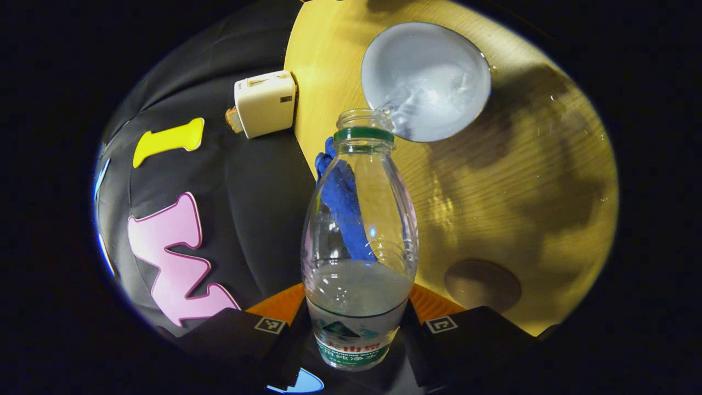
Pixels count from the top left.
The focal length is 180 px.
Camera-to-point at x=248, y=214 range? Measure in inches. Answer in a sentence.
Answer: The distance between the camera and the point at x=248, y=214 comes out to 14.2 in.
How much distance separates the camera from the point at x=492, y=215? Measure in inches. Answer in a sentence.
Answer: The photo places the point at x=492, y=215 at a depth of 5.0 in.
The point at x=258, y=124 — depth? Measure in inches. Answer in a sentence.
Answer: The point at x=258, y=124 sits 15.9 in from the camera.
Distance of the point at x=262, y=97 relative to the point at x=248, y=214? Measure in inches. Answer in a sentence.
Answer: A straight line from the point at x=248, y=214 to the point at x=262, y=97 would be 12.8 in long.
